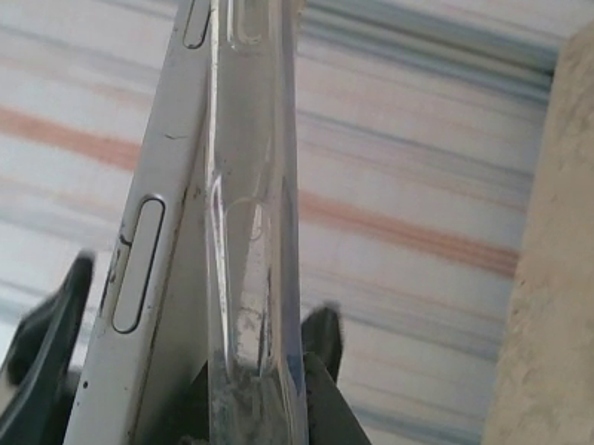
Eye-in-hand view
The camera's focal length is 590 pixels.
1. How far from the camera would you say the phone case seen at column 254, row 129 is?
79 millimeters.
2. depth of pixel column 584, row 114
631 millimeters.
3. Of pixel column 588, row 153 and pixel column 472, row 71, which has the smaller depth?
Pixel column 588, row 153.
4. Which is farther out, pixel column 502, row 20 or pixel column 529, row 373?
Pixel column 502, row 20.
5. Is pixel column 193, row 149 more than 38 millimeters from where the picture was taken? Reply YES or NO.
YES.
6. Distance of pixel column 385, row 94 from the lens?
763 millimeters.
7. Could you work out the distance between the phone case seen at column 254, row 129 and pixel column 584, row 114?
641 millimeters.
